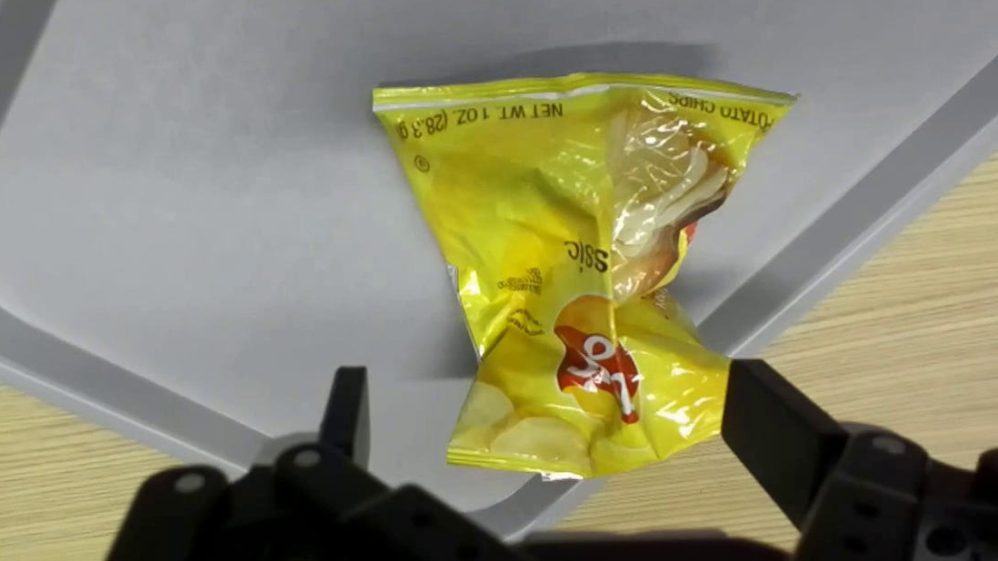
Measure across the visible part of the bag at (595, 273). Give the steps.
Physical span: about 15.0 cm
Edges: (581, 73), (610, 474)
Span in pixels = sqrt((610 - 581)^2 + (474 - 73)^2) = 402 px
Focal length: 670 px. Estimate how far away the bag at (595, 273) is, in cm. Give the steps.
Distance from the camera = focal length * physical span / span in pixels = 670 * 15.0 / 402 = 25.0 cm
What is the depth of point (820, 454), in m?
0.126
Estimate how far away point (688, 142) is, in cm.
21.3
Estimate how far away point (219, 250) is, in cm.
26.1
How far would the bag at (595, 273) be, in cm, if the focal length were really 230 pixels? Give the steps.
Distance from the camera = focal length * physical span / span in pixels = 230 * 15.0 / 402 = 8.6 cm
